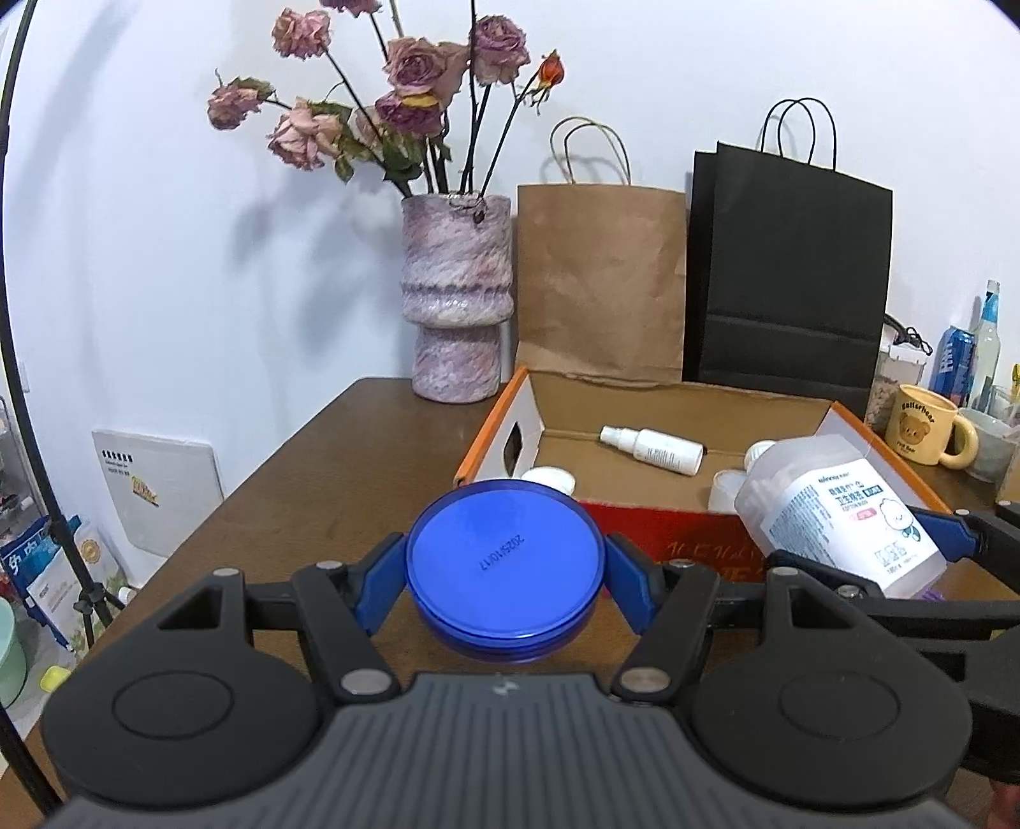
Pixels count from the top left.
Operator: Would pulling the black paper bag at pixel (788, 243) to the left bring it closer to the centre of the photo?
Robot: yes
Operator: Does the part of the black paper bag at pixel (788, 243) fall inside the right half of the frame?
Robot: yes
